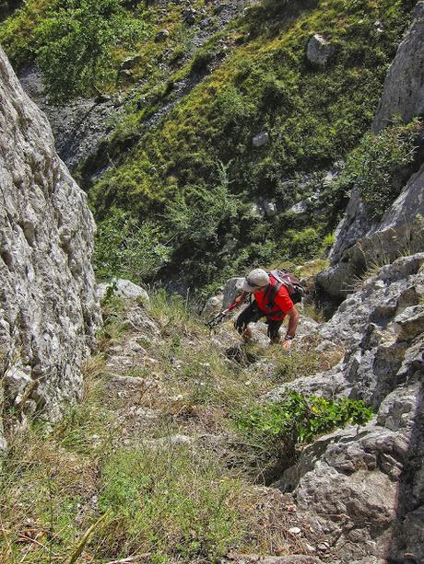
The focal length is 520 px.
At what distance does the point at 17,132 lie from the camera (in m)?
4.70

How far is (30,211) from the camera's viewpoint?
455 centimetres

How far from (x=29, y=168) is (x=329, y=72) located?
43.3 feet

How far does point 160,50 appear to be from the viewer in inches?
886

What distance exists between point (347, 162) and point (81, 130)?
12380mm

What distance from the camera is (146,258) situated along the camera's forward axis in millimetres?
10398

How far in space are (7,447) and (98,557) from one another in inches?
37.2

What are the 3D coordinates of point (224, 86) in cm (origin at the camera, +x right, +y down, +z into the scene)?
(42, -666, 1775)

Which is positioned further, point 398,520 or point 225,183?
point 225,183

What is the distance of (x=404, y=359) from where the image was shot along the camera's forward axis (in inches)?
162

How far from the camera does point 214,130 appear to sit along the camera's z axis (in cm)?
1673

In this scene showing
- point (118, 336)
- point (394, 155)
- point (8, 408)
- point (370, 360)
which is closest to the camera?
point (8, 408)

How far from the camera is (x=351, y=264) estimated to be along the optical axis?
8.90m

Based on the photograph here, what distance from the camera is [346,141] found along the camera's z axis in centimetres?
1434

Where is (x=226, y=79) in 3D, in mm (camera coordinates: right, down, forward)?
(497, -7049, 18094)

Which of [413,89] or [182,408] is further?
[413,89]

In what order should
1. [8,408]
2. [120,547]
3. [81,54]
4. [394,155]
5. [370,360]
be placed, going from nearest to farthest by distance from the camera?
1. [120,547]
2. [8,408]
3. [370,360]
4. [394,155]
5. [81,54]

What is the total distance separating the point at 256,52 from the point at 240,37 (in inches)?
77.7

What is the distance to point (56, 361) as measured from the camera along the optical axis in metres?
4.32

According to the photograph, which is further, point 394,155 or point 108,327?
point 394,155

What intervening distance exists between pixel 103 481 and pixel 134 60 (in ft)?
73.6

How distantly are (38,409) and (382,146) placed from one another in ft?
28.4

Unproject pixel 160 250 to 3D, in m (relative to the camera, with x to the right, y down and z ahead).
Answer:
(-0.96, -0.59, 9.75)
